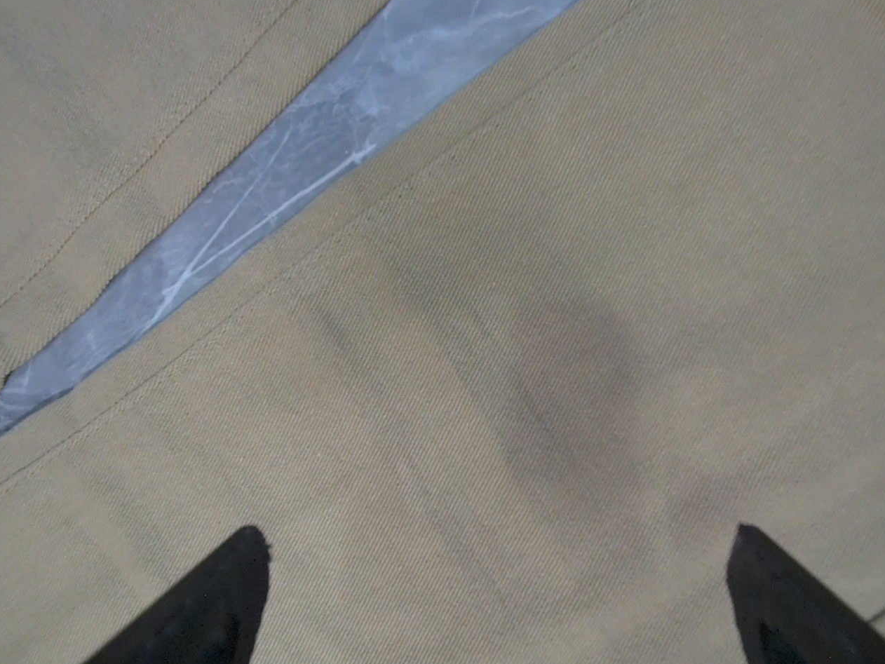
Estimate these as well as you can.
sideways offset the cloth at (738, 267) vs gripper 8.0 centimeters right.
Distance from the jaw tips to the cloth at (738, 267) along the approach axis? About 8.3 centimeters.
